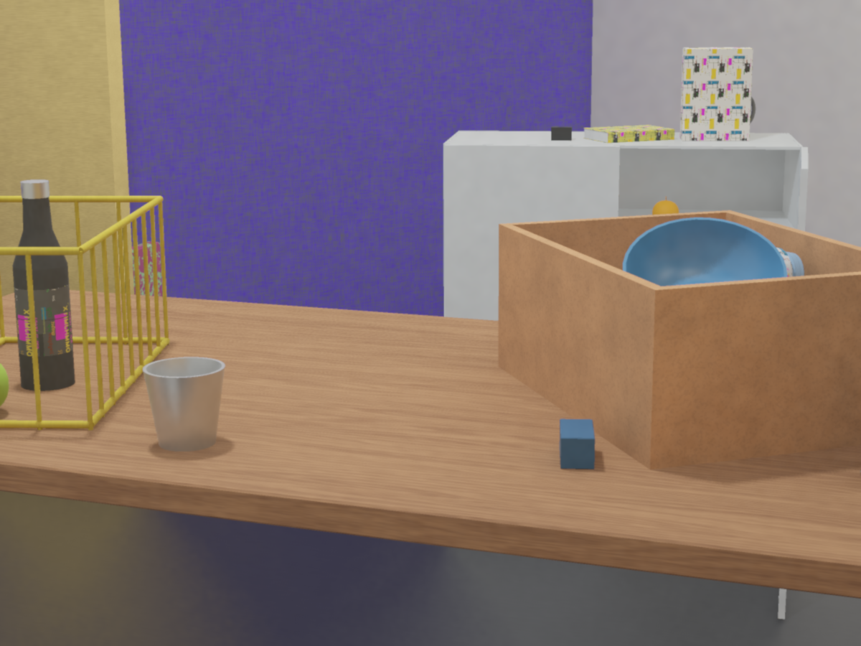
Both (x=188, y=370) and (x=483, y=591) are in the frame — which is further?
(x=483, y=591)

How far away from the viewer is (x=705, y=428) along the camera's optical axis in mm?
1363

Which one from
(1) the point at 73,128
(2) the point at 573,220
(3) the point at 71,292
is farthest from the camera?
(1) the point at 73,128

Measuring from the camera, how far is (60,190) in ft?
12.391

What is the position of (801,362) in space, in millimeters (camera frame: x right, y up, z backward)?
(351, -38, -1381)

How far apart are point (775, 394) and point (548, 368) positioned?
27.9 centimetres

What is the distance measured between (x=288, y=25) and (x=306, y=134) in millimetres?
396

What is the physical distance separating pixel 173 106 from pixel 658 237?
3737 mm

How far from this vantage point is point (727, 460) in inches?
54.26

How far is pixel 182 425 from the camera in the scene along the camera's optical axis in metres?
1.405

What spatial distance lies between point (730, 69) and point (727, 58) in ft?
0.082

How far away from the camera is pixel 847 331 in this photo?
1.389 m

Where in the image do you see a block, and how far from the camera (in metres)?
(577, 444), 1.351 metres

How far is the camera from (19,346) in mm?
1632

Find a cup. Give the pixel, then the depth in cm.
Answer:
(185,401), 139.6 cm

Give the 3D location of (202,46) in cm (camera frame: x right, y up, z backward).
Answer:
(-78.2, 94.9, -501.4)

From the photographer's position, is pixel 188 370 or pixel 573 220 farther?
pixel 573 220

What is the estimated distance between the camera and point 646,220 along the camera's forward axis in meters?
1.731

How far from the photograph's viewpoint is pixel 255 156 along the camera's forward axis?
17.115 ft
